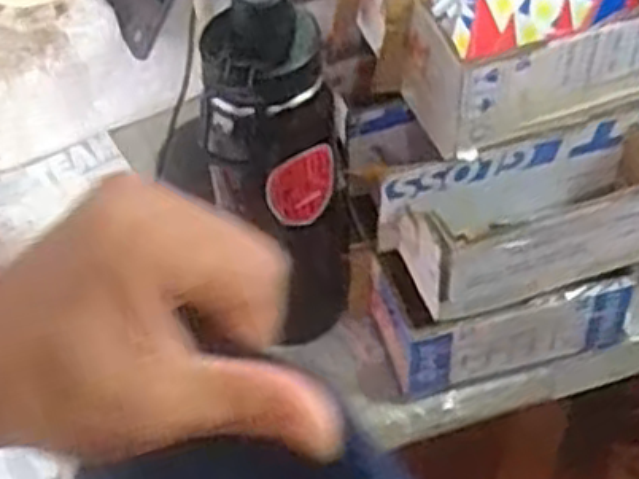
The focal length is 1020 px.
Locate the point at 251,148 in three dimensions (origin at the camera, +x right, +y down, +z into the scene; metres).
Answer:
(-0.038, -0.051, 0.576)

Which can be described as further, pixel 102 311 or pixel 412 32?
pixel 412 32

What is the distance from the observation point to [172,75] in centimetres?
84.3

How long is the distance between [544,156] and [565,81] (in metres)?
0.063

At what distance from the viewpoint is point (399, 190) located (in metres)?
0.626

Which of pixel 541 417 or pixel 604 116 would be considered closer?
pixel 604 116

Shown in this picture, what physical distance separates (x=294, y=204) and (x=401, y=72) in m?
0.108

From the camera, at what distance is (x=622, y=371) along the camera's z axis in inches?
29.16

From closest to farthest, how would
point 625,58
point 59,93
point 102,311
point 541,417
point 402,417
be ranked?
point 102,311 < point 625,58 < point 402,417 < point 59,93 < point 541,417

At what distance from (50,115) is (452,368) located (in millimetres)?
402

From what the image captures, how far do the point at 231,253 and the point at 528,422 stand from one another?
121.1 centimetres

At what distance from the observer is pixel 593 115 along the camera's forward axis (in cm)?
62.7

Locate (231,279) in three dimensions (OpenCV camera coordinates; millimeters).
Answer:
(-25, 11, 289)

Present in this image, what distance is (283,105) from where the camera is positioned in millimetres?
563

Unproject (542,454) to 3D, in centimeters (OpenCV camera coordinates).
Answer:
(30.8, 29.6, 144.2)

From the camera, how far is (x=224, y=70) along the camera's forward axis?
0.547 metres

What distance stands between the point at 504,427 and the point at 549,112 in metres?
0.908

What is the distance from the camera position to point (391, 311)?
0.707m

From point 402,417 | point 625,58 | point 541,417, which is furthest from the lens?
point 541,417

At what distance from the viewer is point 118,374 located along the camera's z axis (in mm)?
289

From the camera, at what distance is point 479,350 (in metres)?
0.675

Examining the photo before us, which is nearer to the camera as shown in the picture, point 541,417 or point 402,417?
point 402,417

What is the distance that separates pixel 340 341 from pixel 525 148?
20.4 cm
